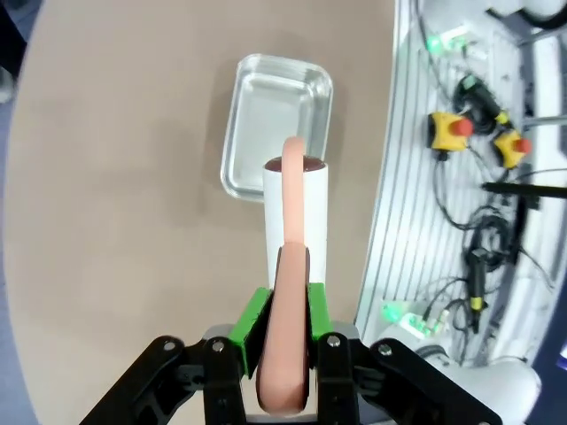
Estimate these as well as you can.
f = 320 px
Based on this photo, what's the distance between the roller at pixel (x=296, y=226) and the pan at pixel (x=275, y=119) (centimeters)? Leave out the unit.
30.3
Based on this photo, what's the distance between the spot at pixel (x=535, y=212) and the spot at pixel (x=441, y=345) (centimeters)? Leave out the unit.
48.8
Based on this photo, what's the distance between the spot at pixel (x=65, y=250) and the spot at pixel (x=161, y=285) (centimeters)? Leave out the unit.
16.0
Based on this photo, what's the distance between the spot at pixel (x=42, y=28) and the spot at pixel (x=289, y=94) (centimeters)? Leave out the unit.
42.1
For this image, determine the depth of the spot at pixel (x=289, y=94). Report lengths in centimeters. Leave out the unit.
44.3
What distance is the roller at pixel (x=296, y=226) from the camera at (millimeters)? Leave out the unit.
178
